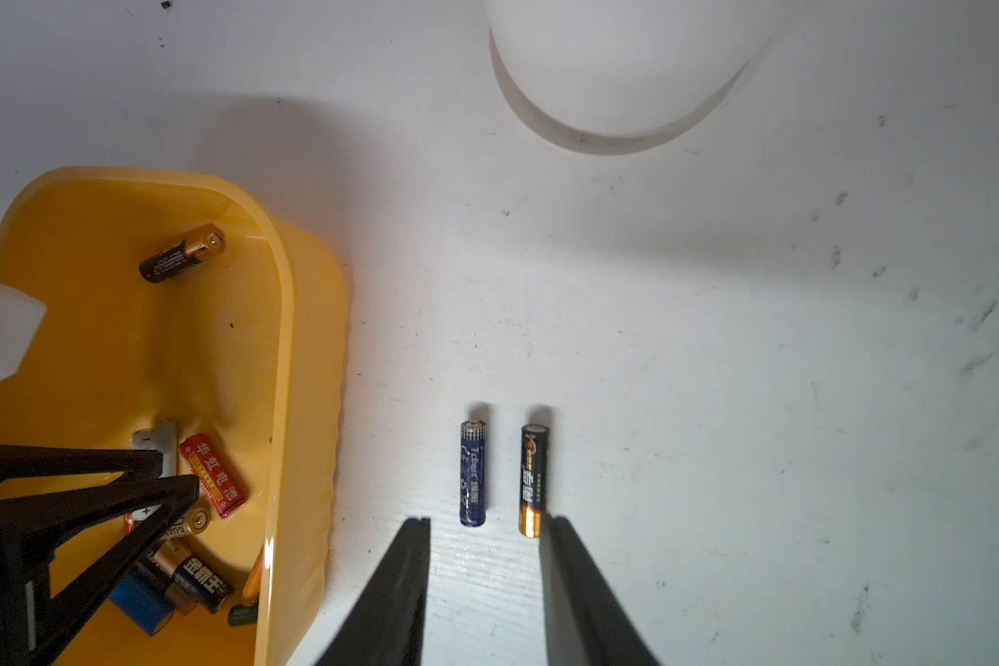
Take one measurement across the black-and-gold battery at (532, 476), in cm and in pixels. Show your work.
Real size ≈ 5.2 cm
Opposite edges: (529, 537), (535, 425)
Size in the image = √((535 - 529)² + (537 - 425)²) = 112 px
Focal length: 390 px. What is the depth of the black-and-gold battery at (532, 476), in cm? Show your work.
Distance = focal length × real size / size in the image = 390 × 5.2 / 112 = 18.1 cm
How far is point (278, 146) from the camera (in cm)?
22.8
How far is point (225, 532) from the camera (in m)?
0.233
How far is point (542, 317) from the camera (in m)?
0.200
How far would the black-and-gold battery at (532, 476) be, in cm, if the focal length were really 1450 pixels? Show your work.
Distance = focal length × real size / size in the image = 1450 × 5.2 / 112 = 67.3 cm
